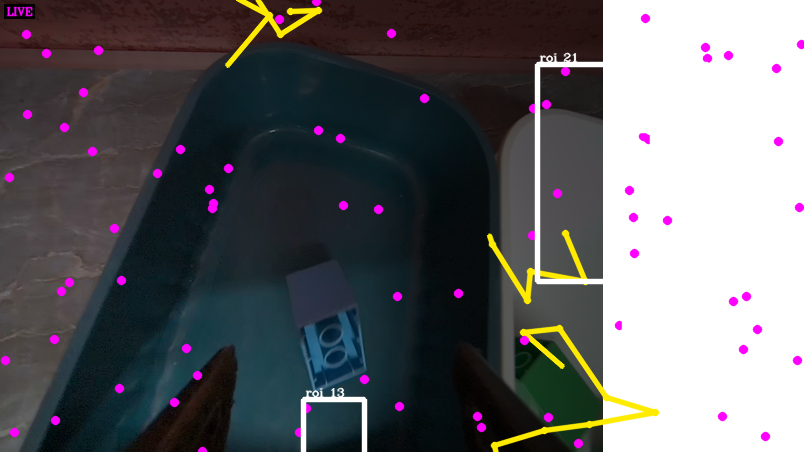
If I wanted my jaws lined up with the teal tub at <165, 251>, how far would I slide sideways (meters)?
left by 0.086
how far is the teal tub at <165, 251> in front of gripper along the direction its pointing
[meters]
0.055
